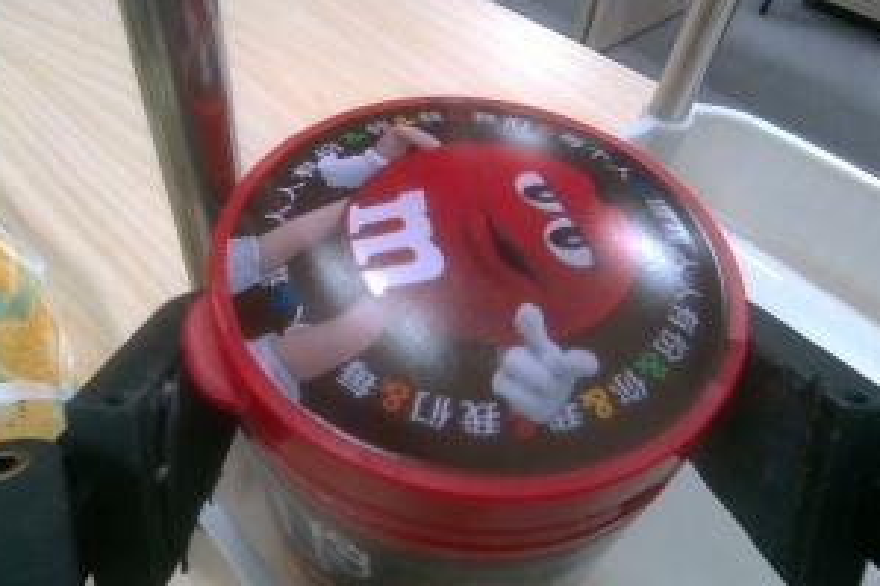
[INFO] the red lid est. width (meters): 0.060
